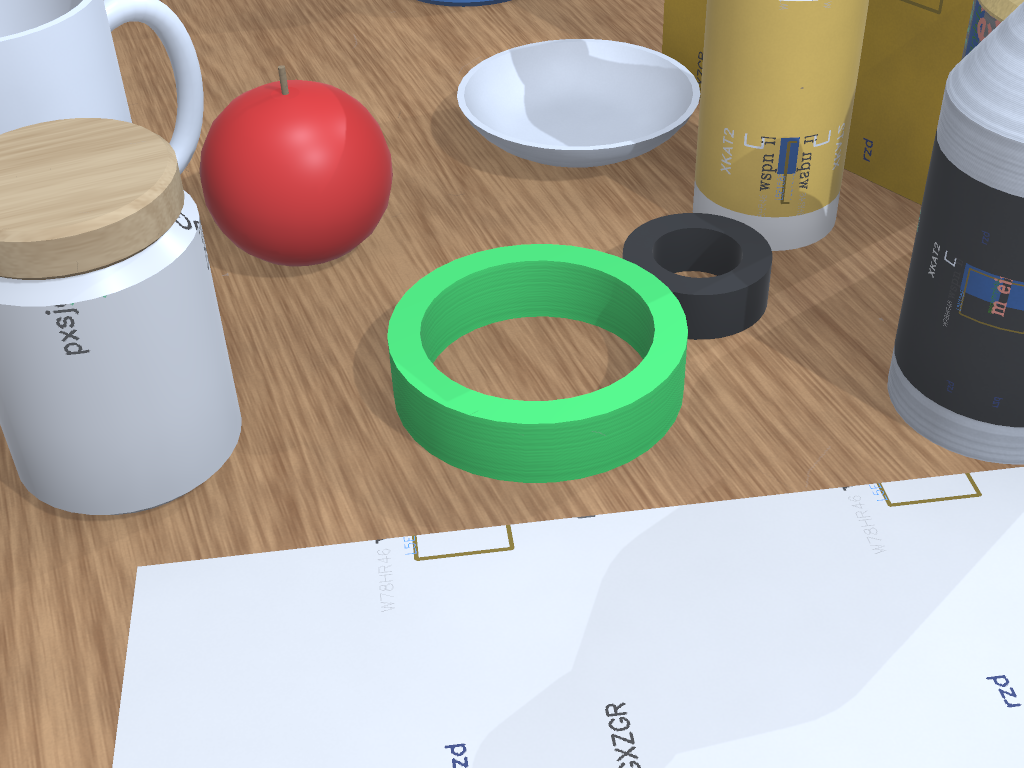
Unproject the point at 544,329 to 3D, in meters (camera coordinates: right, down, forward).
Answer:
(0.011, -0.019, 0.463)

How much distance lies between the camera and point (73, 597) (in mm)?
371

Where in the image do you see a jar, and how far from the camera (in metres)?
(107, 321), 0.347 metres

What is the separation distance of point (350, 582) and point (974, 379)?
0.19 meters

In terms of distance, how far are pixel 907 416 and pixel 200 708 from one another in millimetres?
233

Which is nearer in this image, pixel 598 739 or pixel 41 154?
pixel 598 739

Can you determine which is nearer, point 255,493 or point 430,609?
point 430,609

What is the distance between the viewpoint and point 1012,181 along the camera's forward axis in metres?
0.35

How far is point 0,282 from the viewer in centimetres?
34.2

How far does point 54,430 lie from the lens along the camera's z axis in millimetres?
368

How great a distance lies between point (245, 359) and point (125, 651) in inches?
5.06

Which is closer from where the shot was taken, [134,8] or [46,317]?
[46,317]

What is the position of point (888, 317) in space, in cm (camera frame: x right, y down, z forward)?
(13.3, -2.3, 46.2)

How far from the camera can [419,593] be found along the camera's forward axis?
1.207 feet

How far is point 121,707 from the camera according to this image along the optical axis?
0.34 m

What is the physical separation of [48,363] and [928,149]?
1.096 feet

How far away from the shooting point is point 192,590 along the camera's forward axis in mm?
371

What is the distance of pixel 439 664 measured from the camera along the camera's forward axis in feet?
1.14
